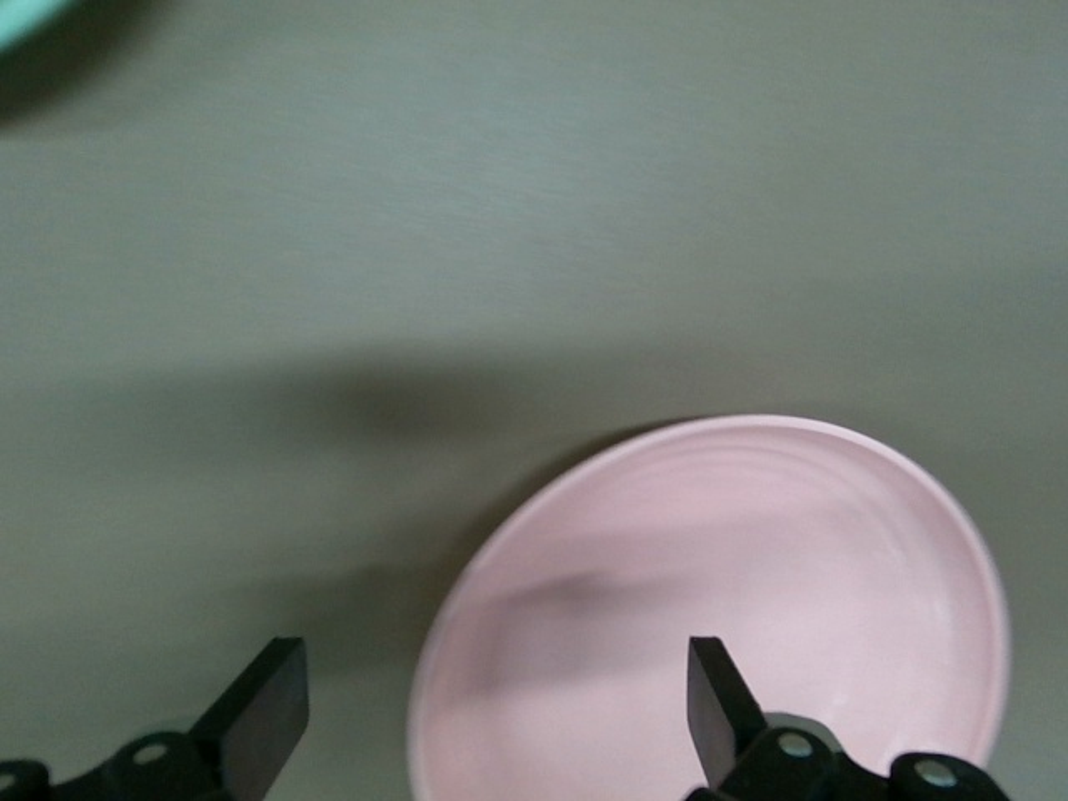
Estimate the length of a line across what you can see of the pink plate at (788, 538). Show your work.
Real span ≈ 18.2 cm
Opposite edges: (427, 641), (995, 572)
Span in pixels = √((995 − 427)² + (641 − 572)²) = 572 px
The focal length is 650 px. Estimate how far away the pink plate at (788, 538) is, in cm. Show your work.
Distance = focal length × real span / span in pixels = 650 × 18.2 / 572 = 20.7 cm
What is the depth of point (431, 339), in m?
0.190
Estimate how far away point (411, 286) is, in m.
0.186
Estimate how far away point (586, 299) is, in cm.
19.4
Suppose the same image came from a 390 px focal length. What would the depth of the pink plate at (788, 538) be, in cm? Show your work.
Distance = focal length × real span / span in pixels = 390 × 18.2 / 572 = 12.4 cm
